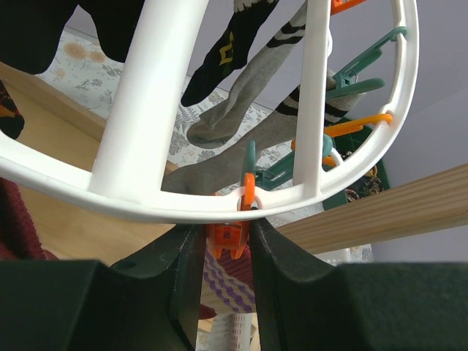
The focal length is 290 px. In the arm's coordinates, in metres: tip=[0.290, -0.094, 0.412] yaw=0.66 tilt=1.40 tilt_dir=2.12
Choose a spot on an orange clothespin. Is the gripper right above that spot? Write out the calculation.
Orange clothespin: at (229, 235)
Spot straight below the gripper: (225, 212)
Gap right in the image ~ -0.004 m
Gap up in the image ~ -0.015 m
Image right, in the arm's axes = (cos(yaw), sin(yaw)) = (cos(0.66), sin(0.66)) = (0.790, 0.613)
Image up, in the arm's axes = (-sin(yaw), cos(yaw)) = (-0.613, 0.790)
Move = gap right * image right + gap up * image up = -0.004 * (0.790, 0.613) + (-0.015) * (-0.613, 0.790) = (0.006, -0.014) m
New position = tip + move = (0.290, -0.094) + (0.006, -0.014) = (0.296, -0.108) m
Length of the move = sqrt(0.006**2 + (-0.014)**2) = 0.015 m
Lined up (within 0.02 m)? 0.015 < 0.02, so yes
